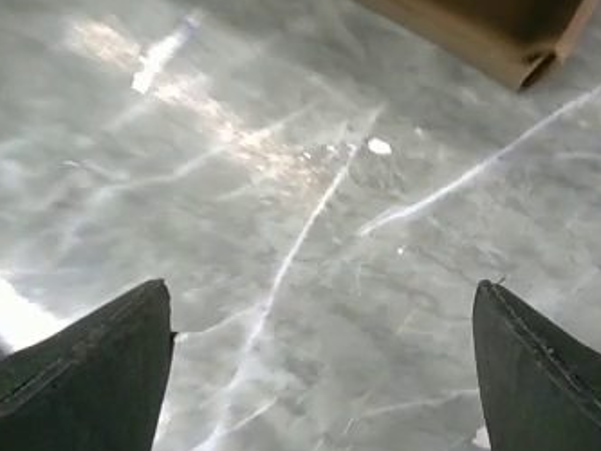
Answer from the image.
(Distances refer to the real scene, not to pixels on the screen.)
1. How far is point [237, 442] to point [461, 35]?
About 16.0 cm.
2. How far is point [542, 287] to point [446, 426]?
About 5.8 cm.
3. How far is point [332, 201] to point [269, 38]?
About 6.6 cm.
4. Is the camera more than 40 cm away from point [237, 442]?
No
5. Point [542, 287] — depth?
Estimated at 24.3 cm.
